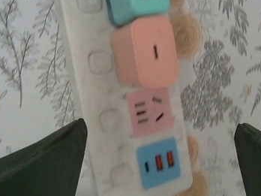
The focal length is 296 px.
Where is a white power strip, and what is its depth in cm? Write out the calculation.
Location: (83, 62)
Endpoints: (72, 66), (175, 45)
Size in pixels = sqrt((175 - 72)**2 + (66 - 45)**2) = 105 px
Real size ~ 7.1 cm
Distance from the camera = focal length * real size / size in pixels = 296 * 7.1 / 105 = 20.0 cm
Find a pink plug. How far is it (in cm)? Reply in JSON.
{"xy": [145, 52], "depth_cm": 17.3}
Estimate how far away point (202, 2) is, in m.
0.274
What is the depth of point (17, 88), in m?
0.210
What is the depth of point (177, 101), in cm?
23.3
